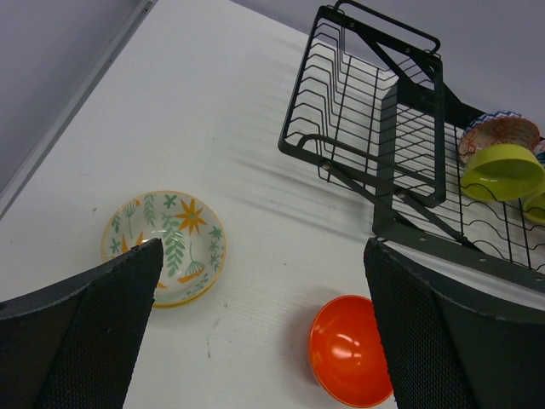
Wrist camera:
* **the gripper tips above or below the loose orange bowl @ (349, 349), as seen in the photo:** above
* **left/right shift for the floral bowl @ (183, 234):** 0.101 m left
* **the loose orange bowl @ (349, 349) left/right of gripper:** right
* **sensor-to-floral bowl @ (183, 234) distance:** 0.386 m
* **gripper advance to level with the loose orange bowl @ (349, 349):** 0.052 m
